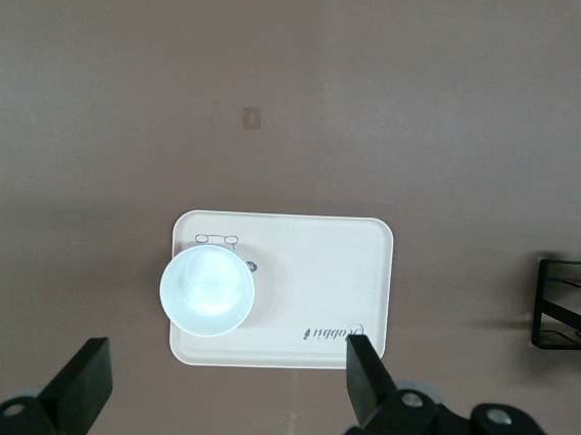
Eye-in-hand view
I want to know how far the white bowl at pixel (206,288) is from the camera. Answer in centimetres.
54.2 cm

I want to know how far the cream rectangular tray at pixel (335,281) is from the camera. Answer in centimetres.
56.3 cm

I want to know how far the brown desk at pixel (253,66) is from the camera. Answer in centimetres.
53.8 cm

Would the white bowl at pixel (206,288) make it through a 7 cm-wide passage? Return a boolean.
false

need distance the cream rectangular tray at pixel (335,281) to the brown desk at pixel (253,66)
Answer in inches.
12.6 in

